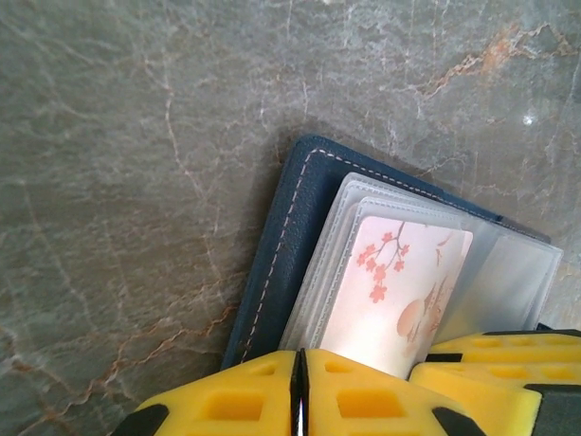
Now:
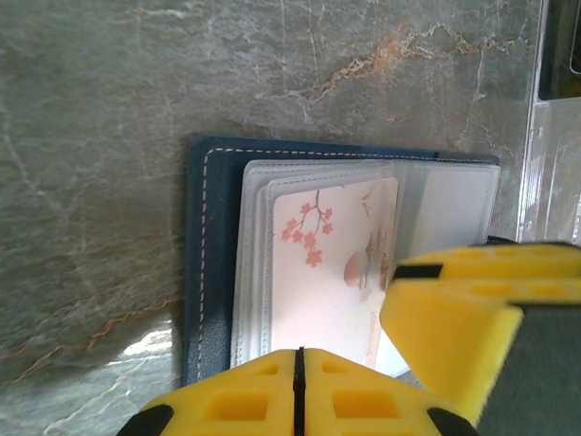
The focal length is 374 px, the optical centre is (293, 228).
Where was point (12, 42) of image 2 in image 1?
[185, 20]
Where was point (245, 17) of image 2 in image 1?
[381, 7]
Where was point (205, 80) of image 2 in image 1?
[339, 68]
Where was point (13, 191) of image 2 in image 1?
[165, 170]
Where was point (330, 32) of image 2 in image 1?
[450, 27]
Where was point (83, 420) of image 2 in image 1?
hidden
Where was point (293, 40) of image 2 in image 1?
[418, 32]
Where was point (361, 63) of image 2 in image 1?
[473, 61]
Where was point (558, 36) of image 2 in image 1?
out of view
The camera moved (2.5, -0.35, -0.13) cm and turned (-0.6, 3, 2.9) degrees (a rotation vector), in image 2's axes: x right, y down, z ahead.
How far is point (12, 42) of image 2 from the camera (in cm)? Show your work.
Match in image 1: (185, 20)
Lens distortion: small
With the camera's turn undone = (185, 20) rotated by (0.6, -3, -2.9) degrees = (152, 18)
Disparity in x = 152 - 12 = 140 px
Pixels from centre = 152 - 293 = -141 px
Depth = (focal length * move right - pixels from centre * move ahead) / disparity = (374 * 2.5 - (-141) * (-0.13)) / 140 = (935 - 18.33) / 140 = 916.67 / 140 = 6.5 cm
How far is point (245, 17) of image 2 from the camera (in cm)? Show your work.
Match in image 1: (381, 7)
Lens distortion: small
With the camera's turn undone = (381, 7) rotated by (0.6, -3, -2.9) degrees = (350, 0)
Disparity in x = 350 - 245 = 105 px
Pixels from centre = 350 - 293 = 57 px
Depth = (focal length * move right - pixels from centre * move ahead) / disparity = (374 * 2.5 - 57 * (-0.13)) / 105 = (935 - (-7.41)) / 105 = 942.41 / 105 = 9.0 cm
